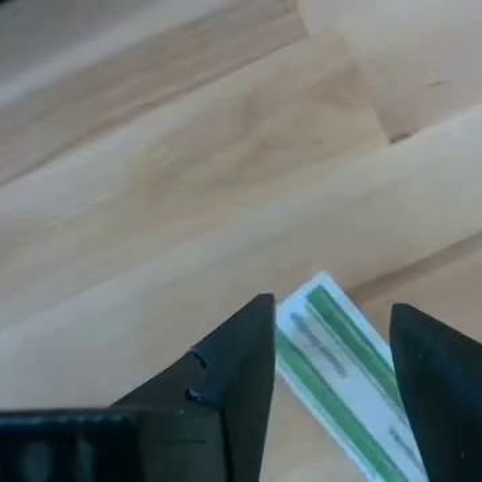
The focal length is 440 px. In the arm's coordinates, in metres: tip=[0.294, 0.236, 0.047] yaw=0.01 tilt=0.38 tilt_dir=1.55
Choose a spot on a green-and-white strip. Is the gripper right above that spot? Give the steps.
Green-and-white strip: at (334, 364)
Going straight down, the gripper lands at: (323, 304)
Offset right in the picture ≈ 0.004 m
Offset up in the picture ≈ -0.021 m
Picture right, in the arm's axes = (cos(yaw), sin(yaw)) = (cos(0.01), sin(0.01)) = (1.000, 0.010)
Picture up, in the arm's axes = (-sin(yaw), cos(yaw)) = (-0.010, 1.000)
Move = offset right × picture right + offset up × picture up = 0.004 × (1.000, 0.010) + (-0.021) × (-0.010, 1.000) = (0.004, -0.021) m
Goal = tip + move = (0.294, 0.236) + (0.004, -0.021) = (0.298, 0.215) m
Length of the move = √(0.004² + (-0.021)²) = 0.021 m
Lined up (within 0.02 m)? 0.021 ≥ 0.02, so no
